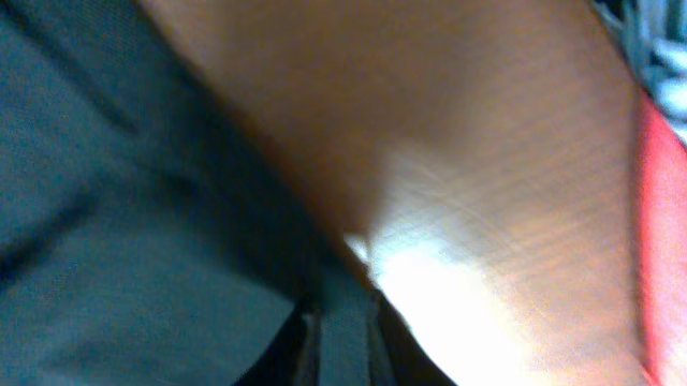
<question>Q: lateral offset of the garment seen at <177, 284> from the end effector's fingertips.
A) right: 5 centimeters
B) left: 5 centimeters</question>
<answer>B) left: 5 centimeters</answer>
